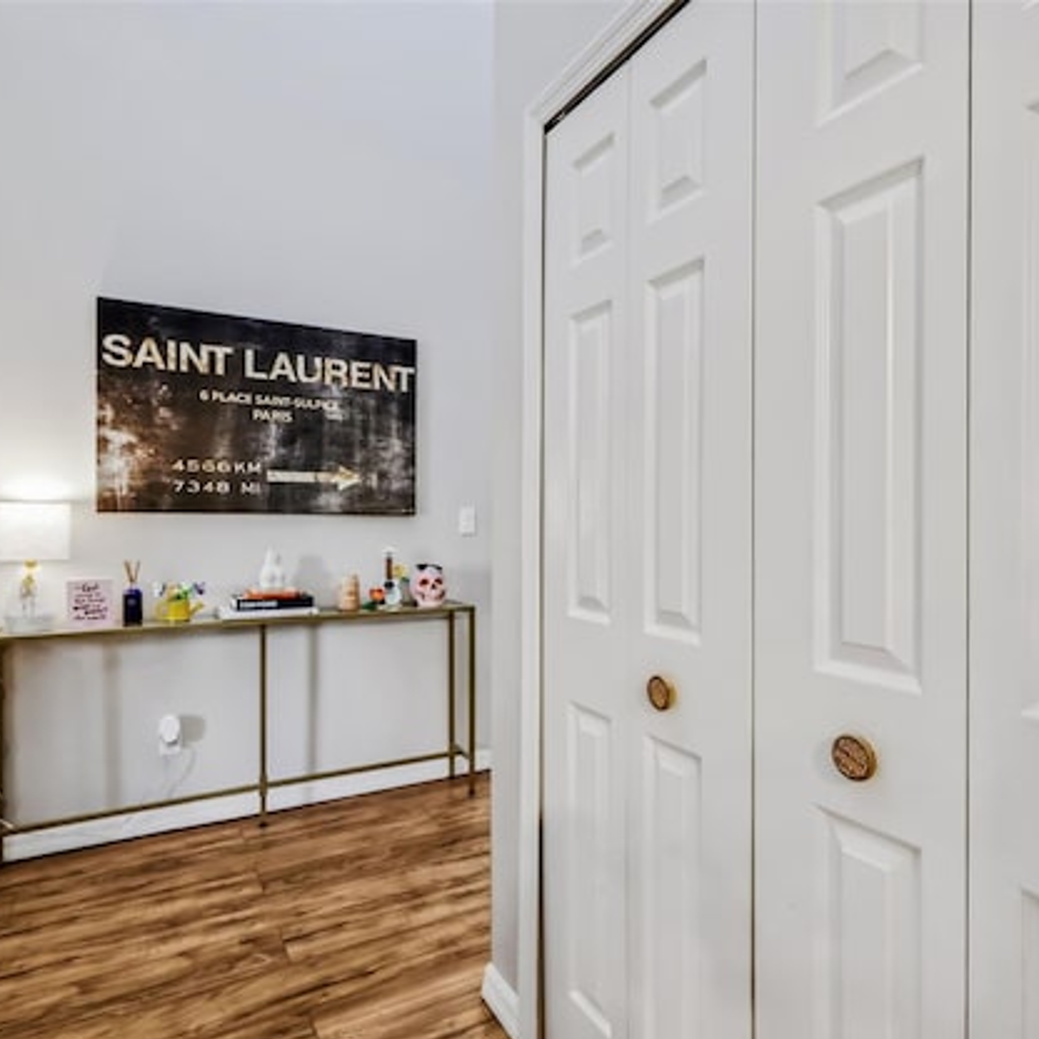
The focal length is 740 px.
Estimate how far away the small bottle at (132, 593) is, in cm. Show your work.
Endpoints: (133, 560), (132, 626)
True size: about 23.2 cm
Apparent size = sqrt((133 - 132)^2 + (626 - 560)^2) = 66 px
Depth = focal length * true size / apparent size = 740 * 23.2 / 66 = 260.1 cm
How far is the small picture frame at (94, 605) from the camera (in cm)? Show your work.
Endpoints: (65, 603), (116, 603)
True size: about 17.8 cm
Apparent size = 116 - 65 = 51 px
Depth = focal length * true size / apparent size = 740 * 17.8 / 51 = 258.3 cm
